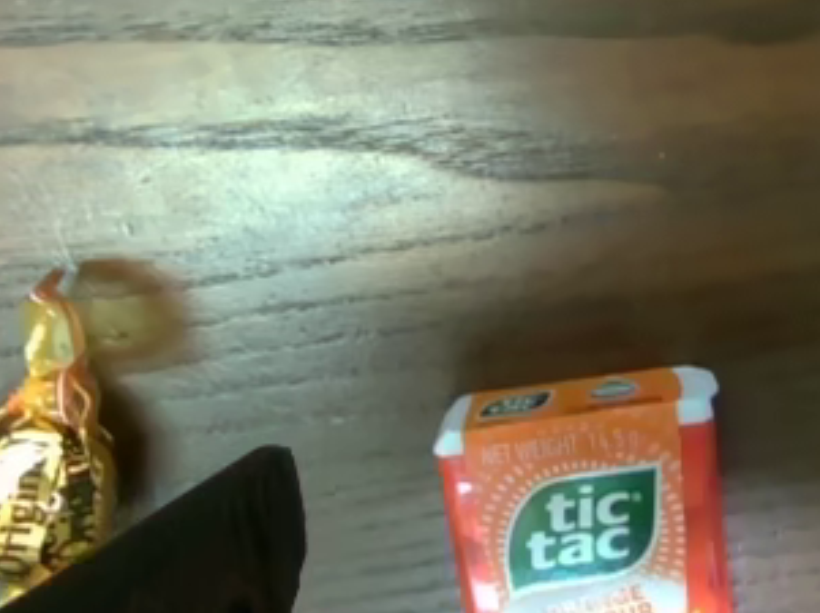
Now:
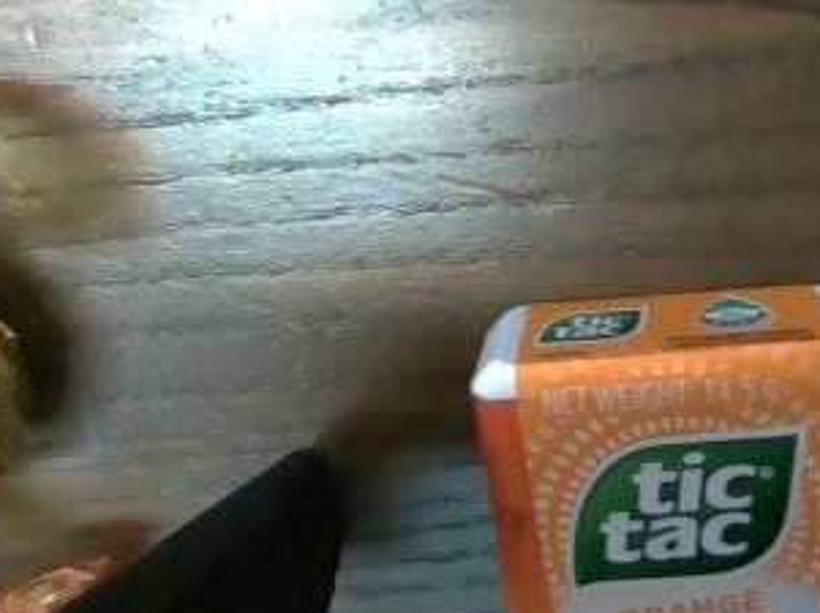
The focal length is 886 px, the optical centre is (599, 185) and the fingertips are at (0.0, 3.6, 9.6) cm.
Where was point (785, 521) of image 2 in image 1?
[654, 531]
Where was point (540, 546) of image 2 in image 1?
[486, 561]
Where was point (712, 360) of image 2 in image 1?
[592, 420]
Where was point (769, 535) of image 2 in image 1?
[643, 542]
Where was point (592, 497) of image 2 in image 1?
[519, 522]
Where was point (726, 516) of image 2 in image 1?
[611, 530]
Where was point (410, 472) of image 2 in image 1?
[397, 523]
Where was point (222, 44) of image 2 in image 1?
[257, 226]
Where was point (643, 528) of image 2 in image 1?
[556, 542]
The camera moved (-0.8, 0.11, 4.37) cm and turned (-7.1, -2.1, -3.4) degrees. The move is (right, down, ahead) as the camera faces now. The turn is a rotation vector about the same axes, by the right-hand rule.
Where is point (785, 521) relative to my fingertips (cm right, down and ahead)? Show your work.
Same point in image 1: (654, 531)
Lens distortion: small
Corrected for the turn = (654, 531) rotated by (7.1, 2.1, 3.4) degrees = (667, 414)
Parallax in x = 667 - 785 = -118 px
Pixels from centre = 667 - 599 = 68 px
Depth = (focal length · move right - pixels from centre · move ahead) / parallax = (886 · (-0.8) - 68 · 4.37) / (-118) = (-708.8 - 297.16) / (-118) = -1005.96 / (-118) = 8.5 cm
Right of the camera = (x - centre x) · depth / focal length = (785 - 599) · 8.5 / 886 = 1.8 cm
Down from the camera = (y - centre y) · depth / focal length = (521 - 185) · 8.5 / 886 = 3.2 cm
From the fingertips = (right, down, depth) - fingertips = (1.8, 3.2, 8.5) - (0.0, 3.6, 9.6) = (1.8, -0.4, -1.1) cm
Is that point where the fingertips would close? yes
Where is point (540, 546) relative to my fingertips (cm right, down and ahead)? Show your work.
Same point in image 1: (486, 561)
Lens distortion: small
Corrected for the turn = (486, 561) rotated by (7.1, 2.1, 3.4) degrees = (505, 430)
Parallax in y = 430 - 546 = -116 px
Pixels from centre = 430 - 185 = 245 px
Depth = (focal length · move down - pixels from centre · move ahead) / parallax = (886 · 0.11 - 245 · 4.37) / (-116) = (97.46 - 1070.65) / (-116) = -973.19 / (-116) = 8.4 cm
Right of the camera = (x - centre x) · depth / focal length = (540 - 599) · 8.4 / 886 = -0.6 cm
Down from the camera = (y - centre y) · depth / focal length = (546 - 185) · 8.4 / 886 = 3.4 cm
From the fingertips = (right, down, depth) - fingertips = (-0.6, 3.4, 8.4) - (0.0, 3.6, 9.6) = (-0.6, -0.2, -1.2) cm
Is that point where the fingertips would close? yes
